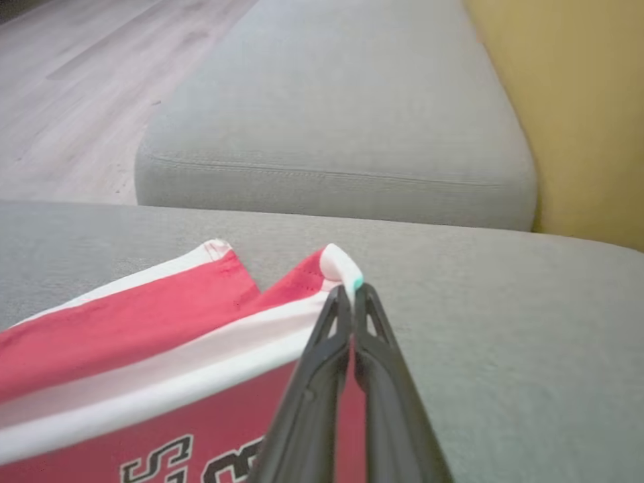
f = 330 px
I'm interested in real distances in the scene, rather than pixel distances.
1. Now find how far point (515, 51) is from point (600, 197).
370 millimeters
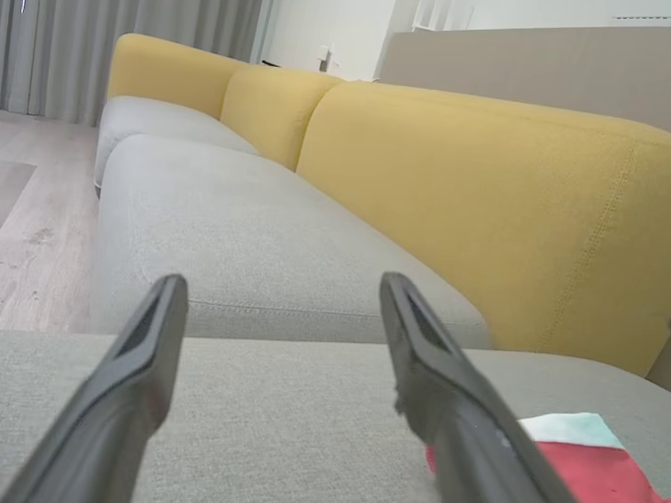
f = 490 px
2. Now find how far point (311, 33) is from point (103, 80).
1545 millimeters
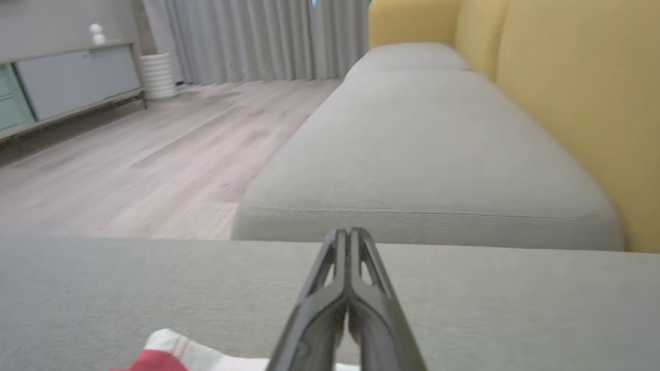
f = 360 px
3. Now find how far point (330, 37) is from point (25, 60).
2276 millimeters
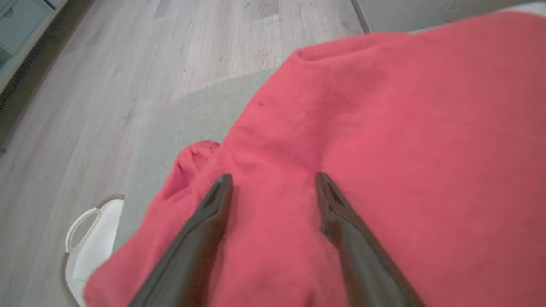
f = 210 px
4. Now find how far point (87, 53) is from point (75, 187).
935 millimeters
